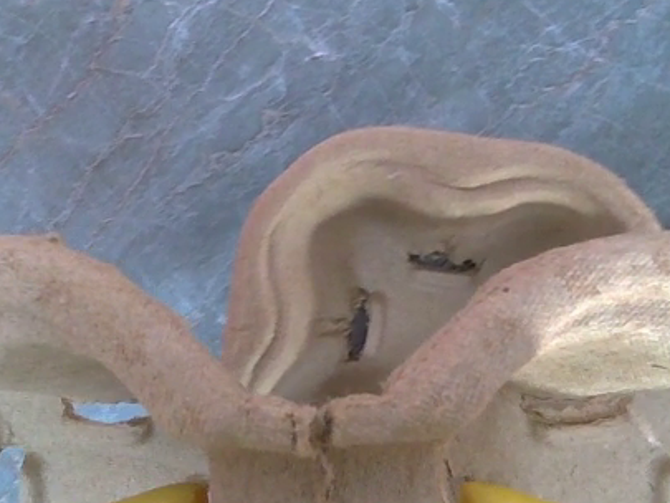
Measure how far the spot at pixel 487,146 and the moulded-pulp cup carrier at 427,260 are from each other.
Answer: About 4.8 centimeters
Need the farther of the spot at pixel 315,237 and the spot at pixel 52,222 from the camera.
Answer: The spot at pixel 52,222
What is the depth value of the moulded-pulp cup carrier at 427,260?
Answer: About 19.3 centimeters
Compute the depth of the spot at pixel 646,220 in camera coordinates.
Answer: About 15.0 centimeters
For this photo, is the spot at pixel 374,482 or the spot at pixel 247,378 closer to the camera?
Answer: The spot at pixel 374,482
Which lies at a shorter distance from the camera: the spot at pixel 209,96 or the spot at pixel 487,146?
Answer: The spot at pixel 487,146
Tell me how far it is between the spot at pixel 646,220 and the spot at pixel 315,237.
Answer: About 7.9 centimeters
Distance from the spot at pixel 52,222 to the spot at pixel 374,482?
Answer: About 20.0 centimeters
